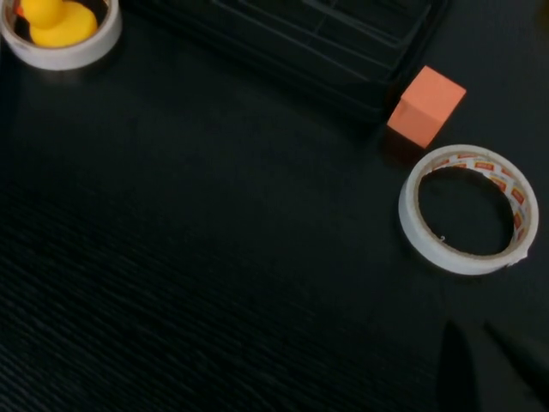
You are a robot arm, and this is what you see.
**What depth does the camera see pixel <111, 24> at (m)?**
0.406

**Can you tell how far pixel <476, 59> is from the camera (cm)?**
44.8

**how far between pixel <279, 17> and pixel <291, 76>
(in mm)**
45

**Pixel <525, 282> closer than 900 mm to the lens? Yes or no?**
Yes.

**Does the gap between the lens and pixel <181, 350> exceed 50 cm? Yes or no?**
No.

